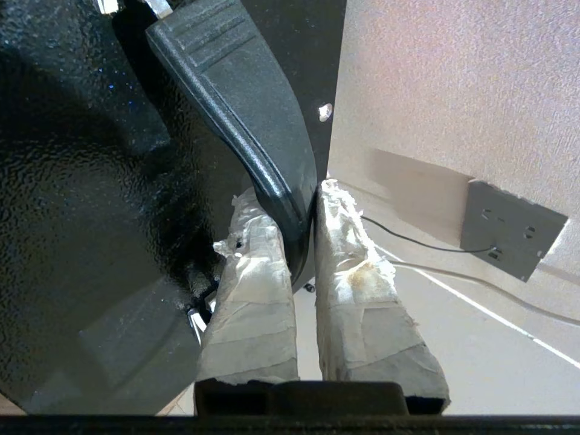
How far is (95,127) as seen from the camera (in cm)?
9.4

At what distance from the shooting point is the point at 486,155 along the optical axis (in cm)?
36.7

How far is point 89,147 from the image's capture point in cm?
9.5

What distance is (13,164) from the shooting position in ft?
0.288

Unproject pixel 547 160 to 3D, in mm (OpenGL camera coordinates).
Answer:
(209, 47, -329)

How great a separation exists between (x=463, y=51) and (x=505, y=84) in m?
0.039

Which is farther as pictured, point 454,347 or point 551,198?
point 454,347

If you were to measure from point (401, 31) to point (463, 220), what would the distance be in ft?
0.890

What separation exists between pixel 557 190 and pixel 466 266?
284 millimetres

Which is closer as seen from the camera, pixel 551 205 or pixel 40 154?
pixel 40 154

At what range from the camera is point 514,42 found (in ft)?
0.840

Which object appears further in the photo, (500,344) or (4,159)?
(500,344)

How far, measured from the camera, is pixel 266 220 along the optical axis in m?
0.106

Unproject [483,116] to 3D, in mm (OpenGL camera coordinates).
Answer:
(156, 82, -328)

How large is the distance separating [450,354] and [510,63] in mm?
605

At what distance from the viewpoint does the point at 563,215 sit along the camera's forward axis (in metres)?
0.378

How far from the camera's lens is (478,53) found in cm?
27.7

